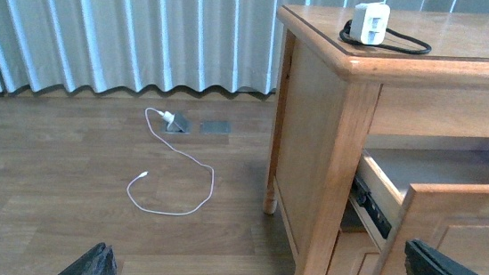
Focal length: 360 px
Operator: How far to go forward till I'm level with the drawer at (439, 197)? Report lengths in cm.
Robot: 20.2 centimeters
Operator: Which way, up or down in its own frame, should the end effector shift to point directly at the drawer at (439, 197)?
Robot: Down
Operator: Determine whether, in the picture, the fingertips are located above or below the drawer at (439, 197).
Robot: Below
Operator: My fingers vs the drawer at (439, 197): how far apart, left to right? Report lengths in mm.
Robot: Right 195 millimeters
